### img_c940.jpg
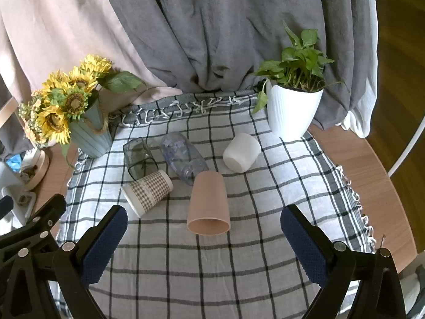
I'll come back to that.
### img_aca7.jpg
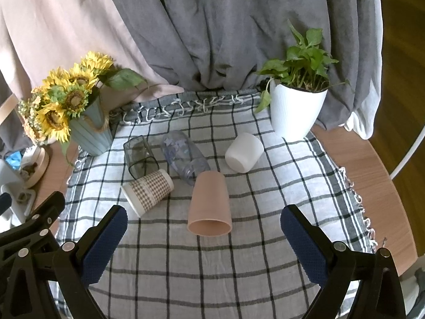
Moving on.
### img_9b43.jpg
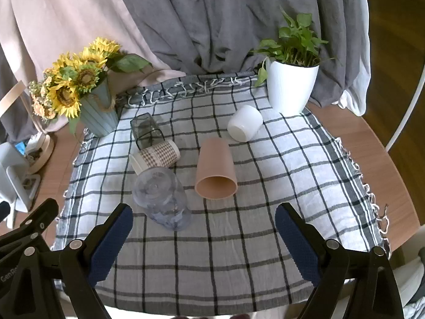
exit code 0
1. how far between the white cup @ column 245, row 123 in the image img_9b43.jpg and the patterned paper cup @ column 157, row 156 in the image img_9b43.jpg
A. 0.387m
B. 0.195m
B. 0.195m
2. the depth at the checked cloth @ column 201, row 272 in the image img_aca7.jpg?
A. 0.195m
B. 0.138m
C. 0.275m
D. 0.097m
C. 0.275m
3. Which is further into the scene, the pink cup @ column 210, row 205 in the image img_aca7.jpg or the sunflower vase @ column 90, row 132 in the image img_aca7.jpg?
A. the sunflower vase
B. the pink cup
A. the sunflower vase
